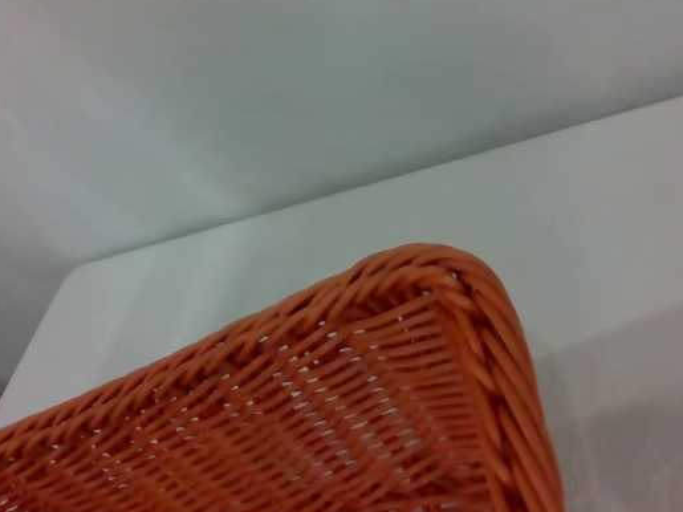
<question>Check: the surface at <630, 207> nearer than 300 mm to camera?</question>
<answer>Nope.</answer>
<question>What's the range from the camera to the surface at <9, 121>? Give it in mm. Tell me briefly.</question>
<answer>It's roughly 578 mm from the lens.</answer>
<question>Find the depth of the surface at <625, 170>. Give it in mm. Tell me briefly.</question>
<answer>Its depth is about 379 mm.</answer>
<question>So how far away from us is the surface at <231, 227> in this picture? Give it in mm. Tell me briefly.</question>
<answer>Roughly 642 mm.</answer>
<question>Looking at this photo, what's the depth of the surface at <515, 96>? Give it in mm. Tell me briefly.</question>
<answer>About 426 mm from the camera.</answer>
<question>From the camera's viewpoint, is the surface at <602, 252> closer in than the surface at <537, 155>?</question>
<answer>Yep.</answer>
